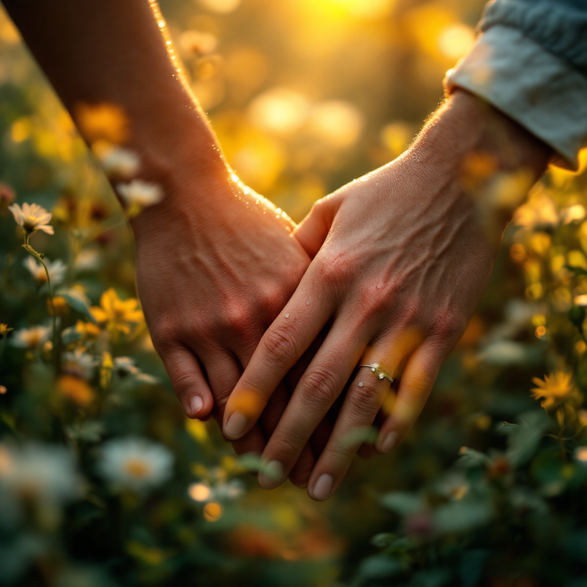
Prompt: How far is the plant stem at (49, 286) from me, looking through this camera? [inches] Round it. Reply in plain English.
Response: 13 in or so.

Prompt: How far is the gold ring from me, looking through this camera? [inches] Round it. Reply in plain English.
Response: 16 in or so.

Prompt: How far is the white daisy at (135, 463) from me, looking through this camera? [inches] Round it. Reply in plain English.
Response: 13 in or so.

